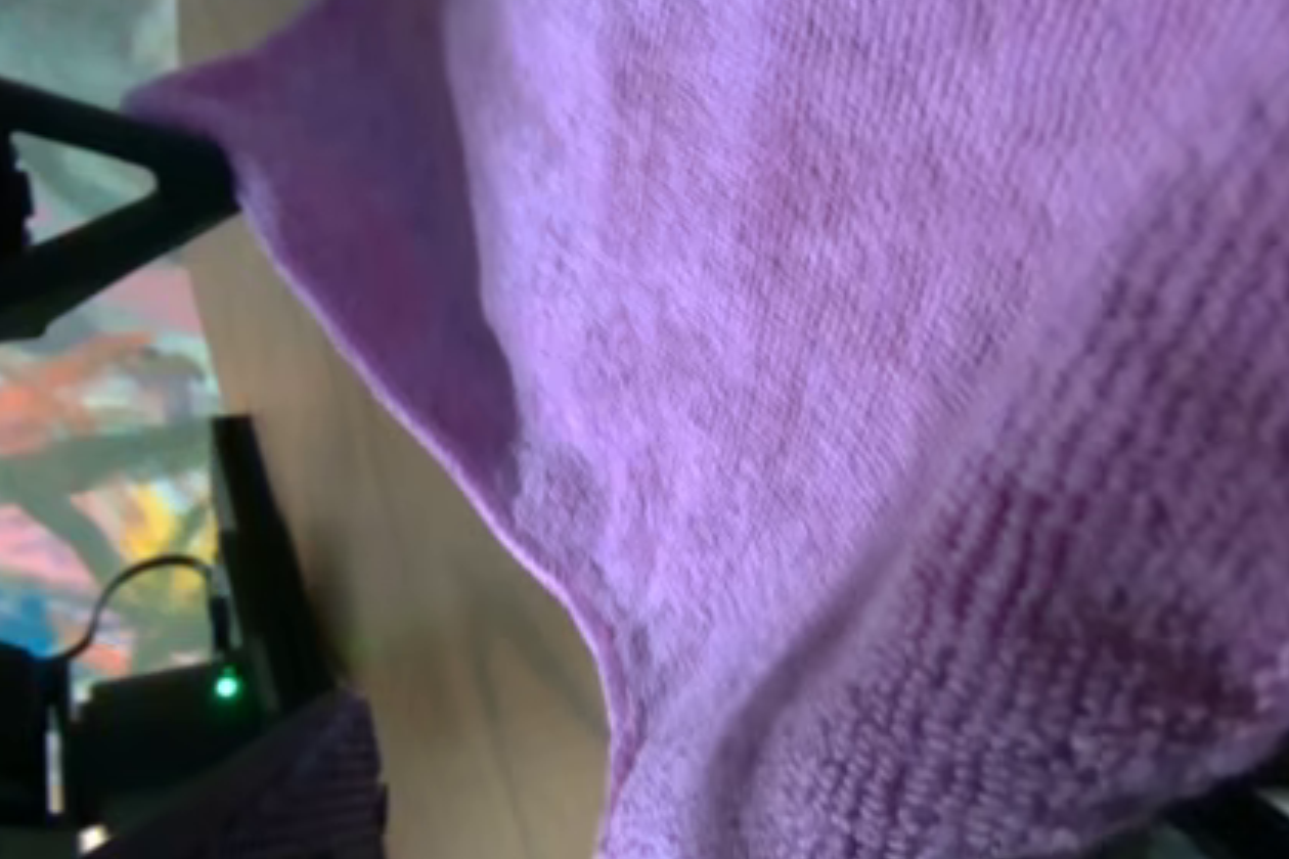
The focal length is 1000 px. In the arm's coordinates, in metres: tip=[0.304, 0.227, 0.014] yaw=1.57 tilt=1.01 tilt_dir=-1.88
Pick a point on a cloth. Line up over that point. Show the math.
Cloth: at (992, 250)
Going straight down, the gripper lands at: (746, 749)
Offset right in the image ≈ 0.006 m
Offset up in the image ≈ 0.049 m
Image right, in the arm's axes = (cos(yaw), sin(yaw)) = (cos(1.57), sin(1.57)) = (0.001, 1.000)
Image up, in the arm's axes = (-sin(yaw), cos(yaw)) = (-1.000, 0.001)
Move = offset right × image right + offset up × image up = 0.006 × (0.001, 1.000) + 0.049 × (-1.000, 0.001) = (-0.049, 0.006) m
Target = tip + move = (0.304, 0.227) + (-0.049, 0.006) = (0.255, 0.233) m
Distance to move = √((-0.049)² + 0.006²) = 0.049 m
Lined up before the move (within 0.02 m)? 0.049 ≥ 0.02, so no
